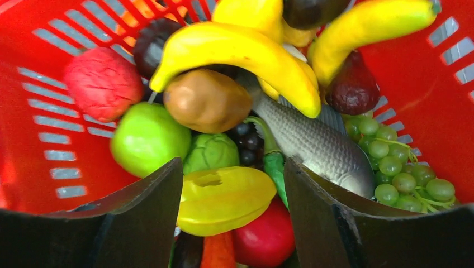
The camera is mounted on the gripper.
The gap from the gripper tips to the yellow toy banana at (379, 20) is around 13.8 cm.
